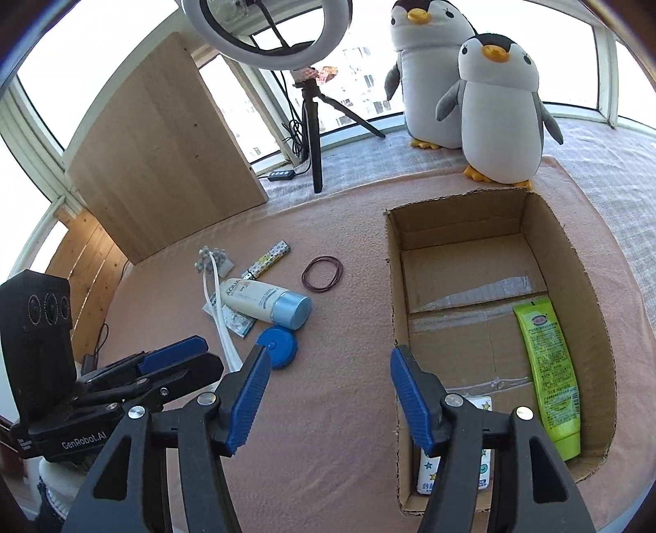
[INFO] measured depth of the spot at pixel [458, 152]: 34 centimetres
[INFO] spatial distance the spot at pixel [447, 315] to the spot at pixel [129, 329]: 64 centimetres
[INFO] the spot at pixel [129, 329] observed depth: 46 centimetres
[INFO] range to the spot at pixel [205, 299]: 38 centimetres
